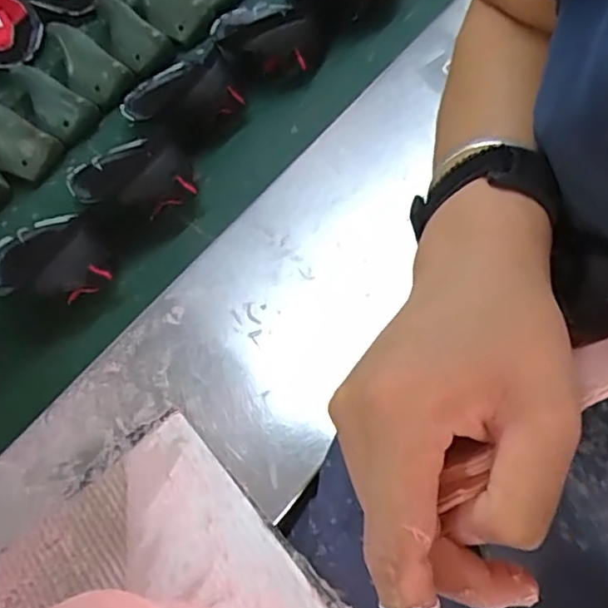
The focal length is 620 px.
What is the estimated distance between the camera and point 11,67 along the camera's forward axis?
88.5 cm

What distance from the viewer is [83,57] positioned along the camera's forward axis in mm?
798

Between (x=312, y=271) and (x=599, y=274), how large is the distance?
377 mm

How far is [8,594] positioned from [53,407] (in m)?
0.163

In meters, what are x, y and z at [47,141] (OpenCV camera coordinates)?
(-0.325, -0.206, 0.777)

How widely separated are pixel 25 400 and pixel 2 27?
62.2 cm

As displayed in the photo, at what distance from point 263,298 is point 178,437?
15.2cm

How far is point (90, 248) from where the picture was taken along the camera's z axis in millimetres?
650

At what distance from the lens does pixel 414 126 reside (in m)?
0.699

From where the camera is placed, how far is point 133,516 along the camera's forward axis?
0.510 meters

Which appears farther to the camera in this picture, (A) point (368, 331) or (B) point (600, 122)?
(A) point (368, 331)

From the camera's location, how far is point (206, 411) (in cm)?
55.0

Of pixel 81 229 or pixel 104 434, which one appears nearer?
pixel 104 434

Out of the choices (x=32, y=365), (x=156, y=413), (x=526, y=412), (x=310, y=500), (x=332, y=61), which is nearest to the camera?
(x=526, y=412)

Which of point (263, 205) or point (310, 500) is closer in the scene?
point (310, 500)

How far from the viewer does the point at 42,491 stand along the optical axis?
54.8cm

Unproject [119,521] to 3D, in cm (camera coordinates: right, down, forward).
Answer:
(-15.3, 17.9, 51.1)

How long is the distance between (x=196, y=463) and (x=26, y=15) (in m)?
0.784

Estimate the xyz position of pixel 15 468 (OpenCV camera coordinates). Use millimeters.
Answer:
(-265, 151, 564)

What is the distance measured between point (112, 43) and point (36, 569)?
29.15 inches

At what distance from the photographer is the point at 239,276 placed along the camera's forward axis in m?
0.613

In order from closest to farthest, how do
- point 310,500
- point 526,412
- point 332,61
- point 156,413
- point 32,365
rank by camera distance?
point 526,412 < point 310,500 < point 156,413 < point 32,365 < point 332,61

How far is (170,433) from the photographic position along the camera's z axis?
537 millimetres
